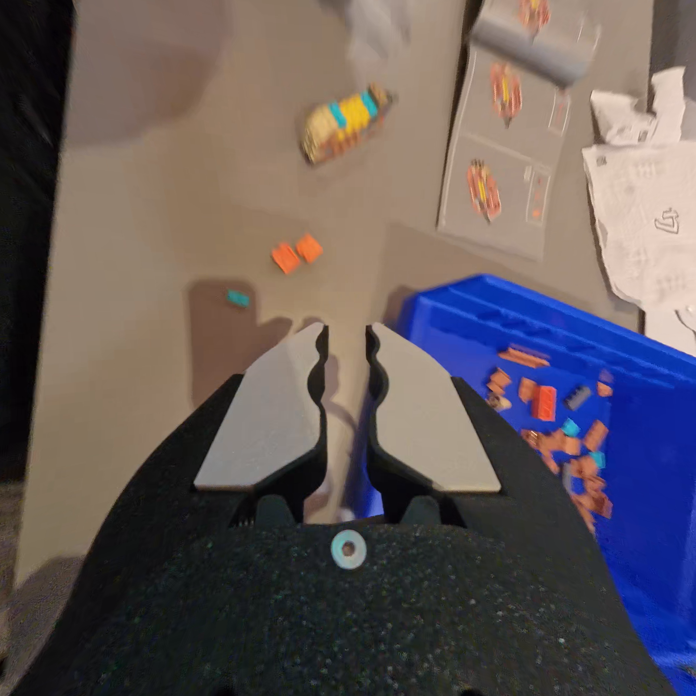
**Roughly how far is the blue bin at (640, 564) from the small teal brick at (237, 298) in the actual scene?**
0.436 m.

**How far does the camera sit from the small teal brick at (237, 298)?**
0.227 m.

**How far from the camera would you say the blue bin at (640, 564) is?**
0.274 m.

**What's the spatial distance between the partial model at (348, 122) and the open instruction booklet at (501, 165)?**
0.169 m.

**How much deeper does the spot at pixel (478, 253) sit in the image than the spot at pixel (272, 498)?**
0.230 m.

